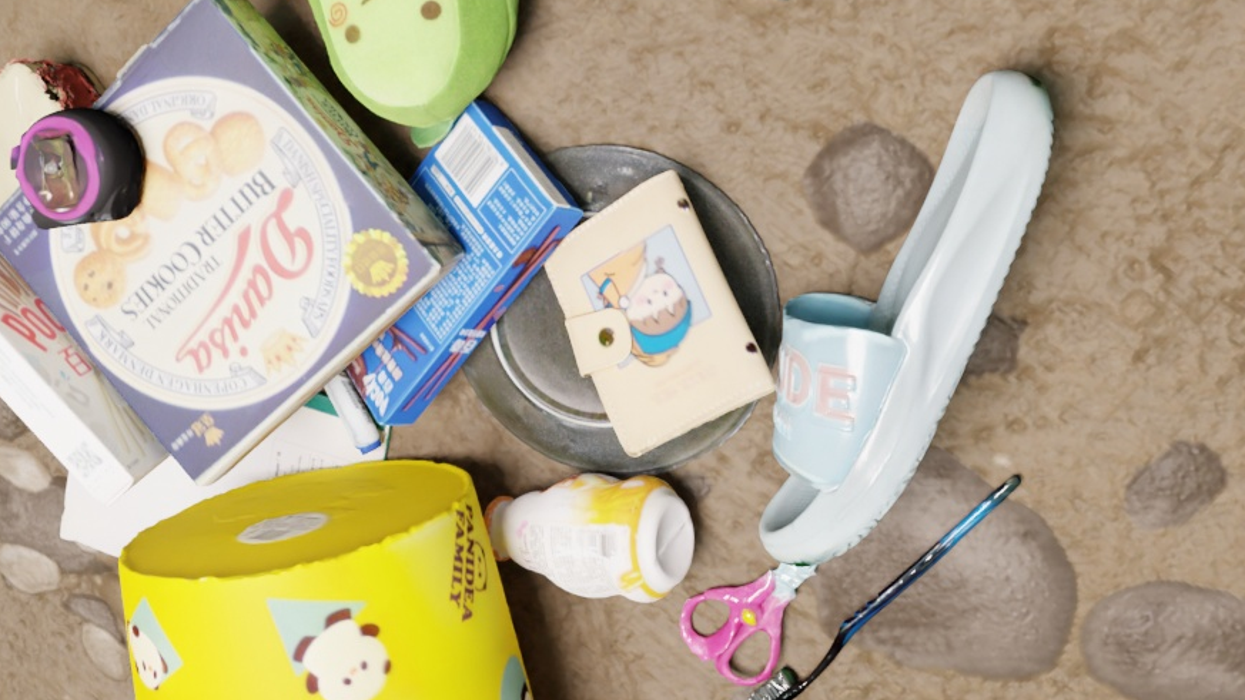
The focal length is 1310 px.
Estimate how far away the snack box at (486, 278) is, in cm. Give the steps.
Edge pixels: (534, 151), (351, 375)
Physical size ≈ 15.1 cm
Apparent size = sqrt((534 - 351)^2 + (375 - 151)^2) = 289 px
Distance from the camera = focal length * physical size / apparent size = 1310 * 15.1 / 289 = 68.4 cm
